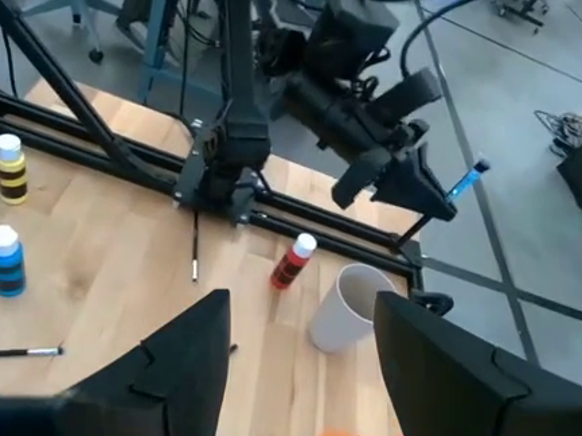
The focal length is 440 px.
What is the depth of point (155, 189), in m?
0.69
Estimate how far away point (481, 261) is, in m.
2.30
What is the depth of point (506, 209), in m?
2.71
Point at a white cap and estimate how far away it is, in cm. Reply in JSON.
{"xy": [7, 143], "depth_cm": 52.7}
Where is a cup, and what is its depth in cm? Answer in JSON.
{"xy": [342, 323], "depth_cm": 54.7}
